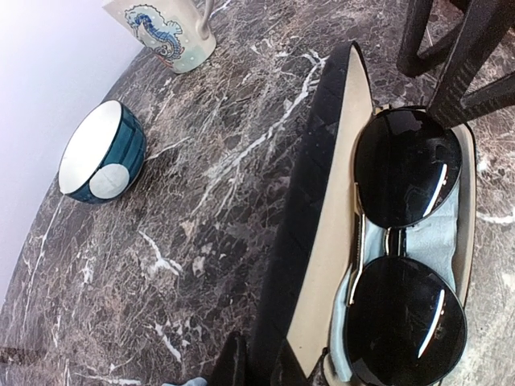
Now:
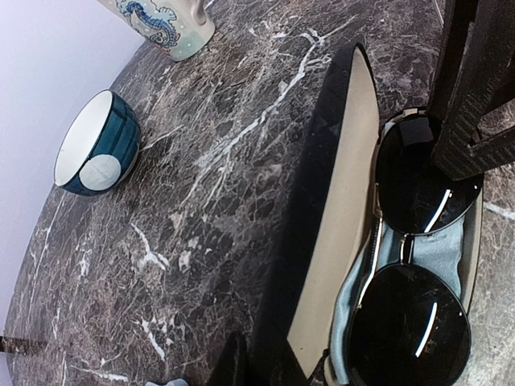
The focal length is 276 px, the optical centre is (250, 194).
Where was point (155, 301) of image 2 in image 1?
[169, 305]
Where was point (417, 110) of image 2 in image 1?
moved
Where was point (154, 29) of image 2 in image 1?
[159, 41]
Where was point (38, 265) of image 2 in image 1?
[33, 273]
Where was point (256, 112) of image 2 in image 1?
[263, 128]
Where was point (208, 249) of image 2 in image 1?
[223, 254]
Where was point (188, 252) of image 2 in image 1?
[202, 258]
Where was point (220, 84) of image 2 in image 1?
[225, 98]
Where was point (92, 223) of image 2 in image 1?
[94, 231]
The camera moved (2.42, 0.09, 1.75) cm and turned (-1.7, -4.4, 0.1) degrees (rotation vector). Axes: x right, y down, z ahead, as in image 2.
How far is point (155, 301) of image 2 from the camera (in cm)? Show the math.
Same point in image 1: (169, 305)
Lens distortion: too large to triangulate
Depth: about 19.7 cm
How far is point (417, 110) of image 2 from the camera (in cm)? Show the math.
Same point in image 1: it moved, so can't triangulate
Depth: about 12.2 cm
